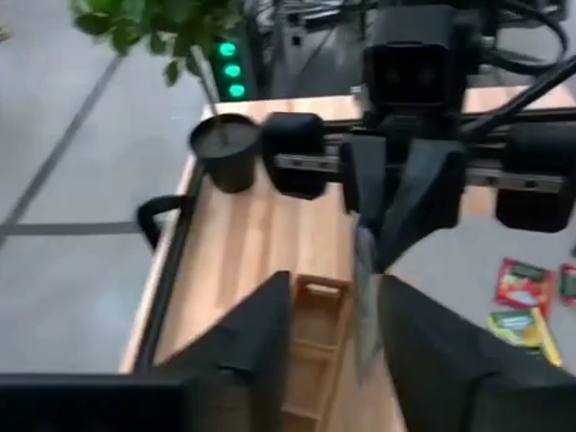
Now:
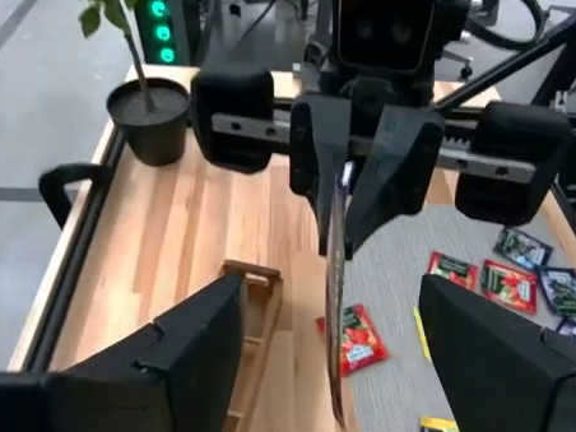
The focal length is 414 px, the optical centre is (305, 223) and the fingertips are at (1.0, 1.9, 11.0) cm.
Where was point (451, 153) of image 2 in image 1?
[482, 172]
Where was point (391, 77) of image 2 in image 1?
[422, 110]
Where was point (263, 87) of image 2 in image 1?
[313, 132]
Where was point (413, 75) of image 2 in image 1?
[441, 106]
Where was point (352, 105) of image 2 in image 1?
[386, 140]
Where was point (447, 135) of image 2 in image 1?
[478, 157]
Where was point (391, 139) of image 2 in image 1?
[420, 168]
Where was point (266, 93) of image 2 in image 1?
[317, 136]
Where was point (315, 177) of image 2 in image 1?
[358, 203]
